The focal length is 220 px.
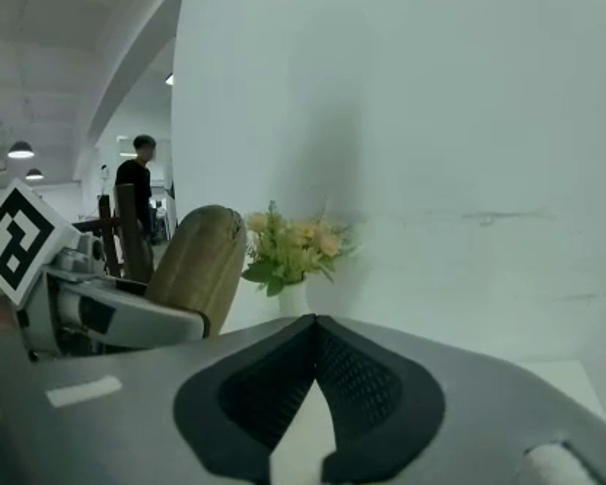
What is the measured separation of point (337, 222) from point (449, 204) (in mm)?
208

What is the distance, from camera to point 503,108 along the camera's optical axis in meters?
0.220

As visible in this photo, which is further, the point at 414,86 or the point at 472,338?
the point at 472,338

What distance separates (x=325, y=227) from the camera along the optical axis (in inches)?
13.34

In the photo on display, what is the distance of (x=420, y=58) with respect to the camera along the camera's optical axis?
263 mm

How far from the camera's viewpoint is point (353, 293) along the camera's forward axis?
44.8 centimetres

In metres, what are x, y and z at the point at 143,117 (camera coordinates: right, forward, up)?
(-2.936, 3.125, 2.155)

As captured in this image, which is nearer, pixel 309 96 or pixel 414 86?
pixel 414 86

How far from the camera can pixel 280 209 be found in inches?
19.79

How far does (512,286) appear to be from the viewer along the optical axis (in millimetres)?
277

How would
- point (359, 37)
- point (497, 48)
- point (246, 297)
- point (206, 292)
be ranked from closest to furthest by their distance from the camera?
point (206, 292) → point (497, 48) → point (359, 37) → point (246, 297)

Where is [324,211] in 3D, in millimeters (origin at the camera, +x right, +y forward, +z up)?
(43, 440, 62)

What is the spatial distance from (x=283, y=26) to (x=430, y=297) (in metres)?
0.674

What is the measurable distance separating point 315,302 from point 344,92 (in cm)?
45.1

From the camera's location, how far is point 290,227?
31.8 centimetres

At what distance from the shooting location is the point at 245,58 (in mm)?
458

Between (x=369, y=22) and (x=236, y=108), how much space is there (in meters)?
0.384

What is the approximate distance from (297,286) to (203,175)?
0.512 metres

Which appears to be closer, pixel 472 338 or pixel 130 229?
pixel 472 338

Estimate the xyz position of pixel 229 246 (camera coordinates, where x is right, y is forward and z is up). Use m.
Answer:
(-0.056, 0.165, -0.004)

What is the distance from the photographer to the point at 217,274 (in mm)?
160

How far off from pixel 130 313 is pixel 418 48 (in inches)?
19.56

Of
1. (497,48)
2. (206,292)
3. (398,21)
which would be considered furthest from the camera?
(398,21)
